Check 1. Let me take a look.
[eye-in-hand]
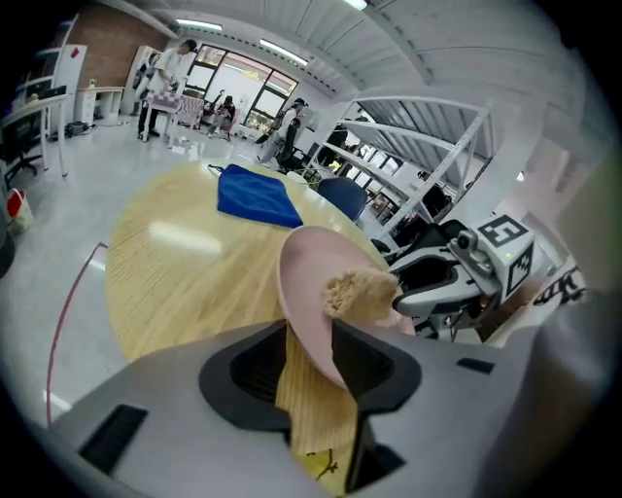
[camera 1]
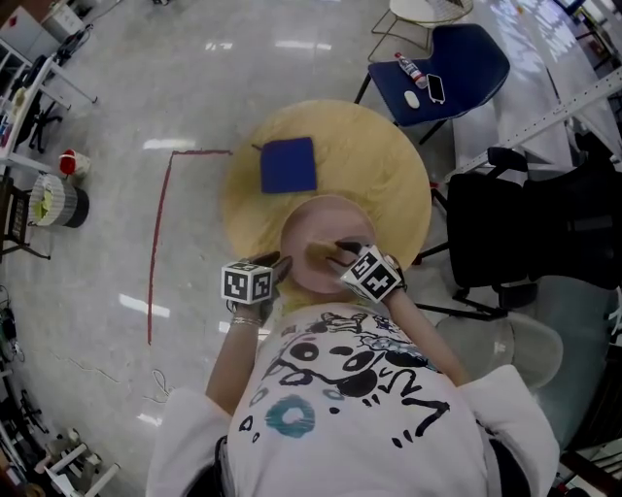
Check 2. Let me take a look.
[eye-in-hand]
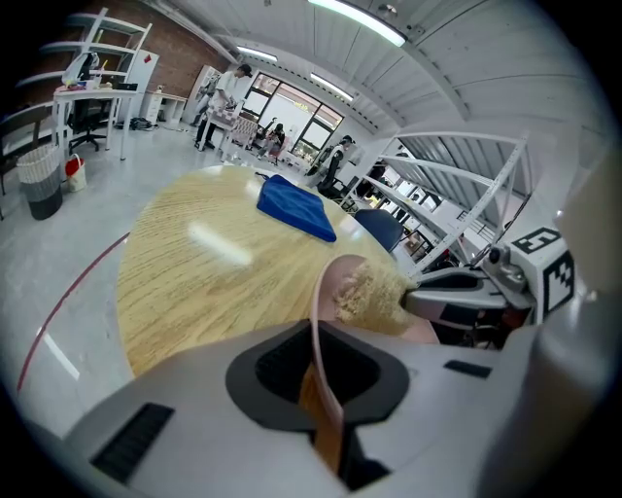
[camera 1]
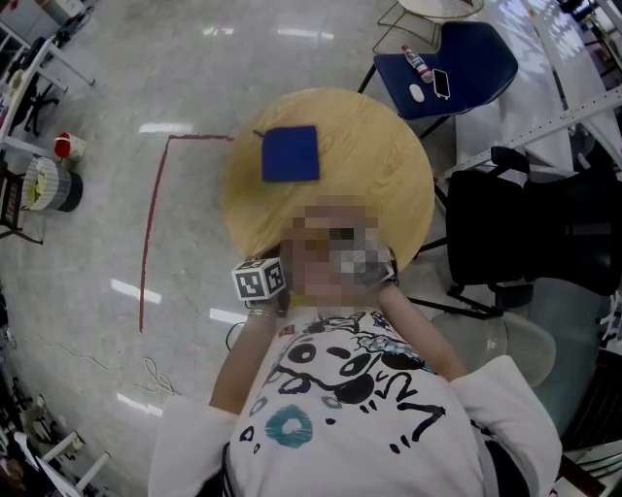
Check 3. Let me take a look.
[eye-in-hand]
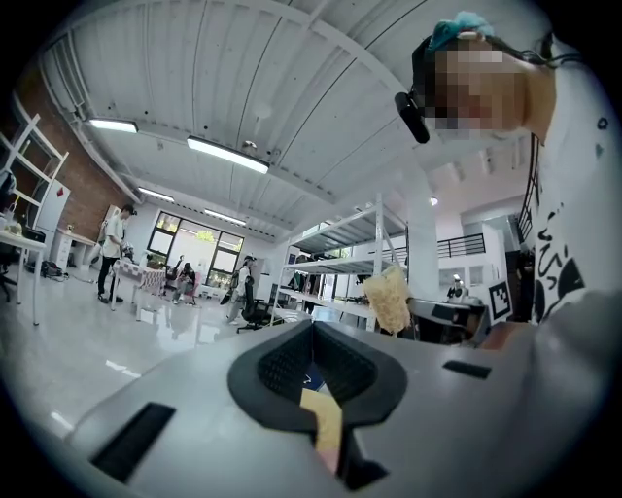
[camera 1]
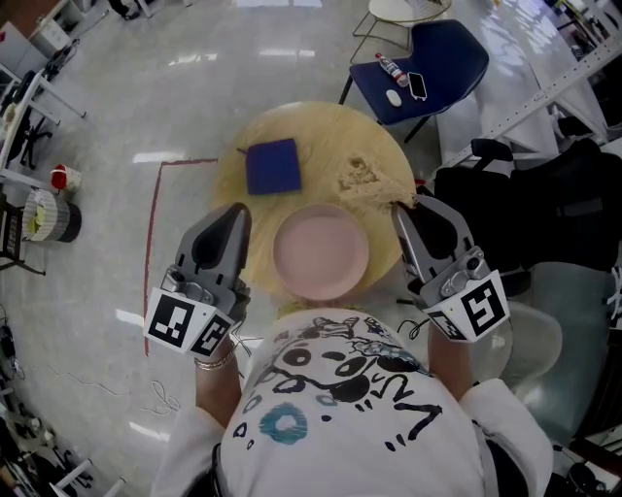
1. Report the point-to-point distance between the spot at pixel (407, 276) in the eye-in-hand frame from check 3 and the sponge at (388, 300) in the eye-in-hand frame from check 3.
1404 millimetres
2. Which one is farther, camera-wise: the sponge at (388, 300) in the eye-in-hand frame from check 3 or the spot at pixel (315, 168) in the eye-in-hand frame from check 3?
The spot at pixel (315, 168) in the eye-in-hand frame from check 3
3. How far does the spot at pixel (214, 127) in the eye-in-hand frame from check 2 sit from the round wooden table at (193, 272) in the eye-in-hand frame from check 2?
3469 millimetres
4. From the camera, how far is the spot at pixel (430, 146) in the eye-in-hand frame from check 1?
840 millimetres
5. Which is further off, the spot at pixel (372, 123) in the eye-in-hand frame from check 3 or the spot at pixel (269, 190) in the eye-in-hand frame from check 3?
The spot at pixel (269, 190) in the eye-in-hand frame from check 3
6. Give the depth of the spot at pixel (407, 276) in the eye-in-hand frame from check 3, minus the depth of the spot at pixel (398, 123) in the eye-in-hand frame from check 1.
-287 millimetres
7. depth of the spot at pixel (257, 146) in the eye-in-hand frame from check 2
3794 millimetres
